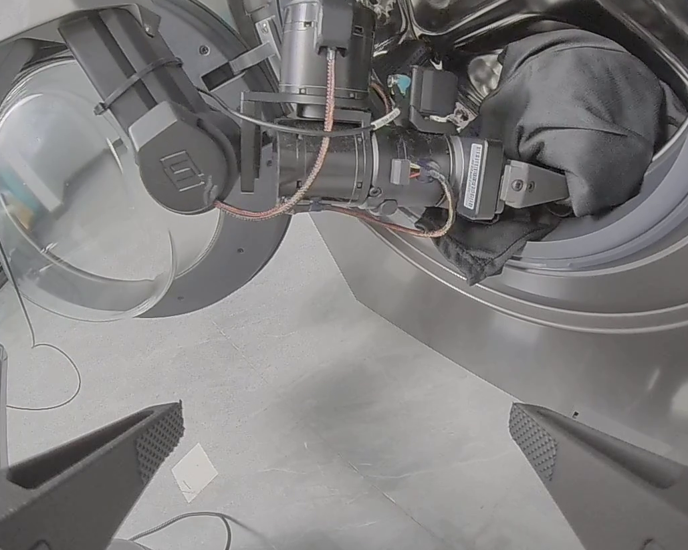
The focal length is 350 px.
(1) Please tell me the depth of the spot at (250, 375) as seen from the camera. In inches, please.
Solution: 27.5in
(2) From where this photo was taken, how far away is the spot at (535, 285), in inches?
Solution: 10.9in
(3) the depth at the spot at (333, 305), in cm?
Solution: 74.5cm
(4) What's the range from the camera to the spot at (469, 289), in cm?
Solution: 35.9cm
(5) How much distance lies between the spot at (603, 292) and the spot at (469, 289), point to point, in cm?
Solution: 14.8cm
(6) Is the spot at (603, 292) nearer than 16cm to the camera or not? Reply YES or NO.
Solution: NO
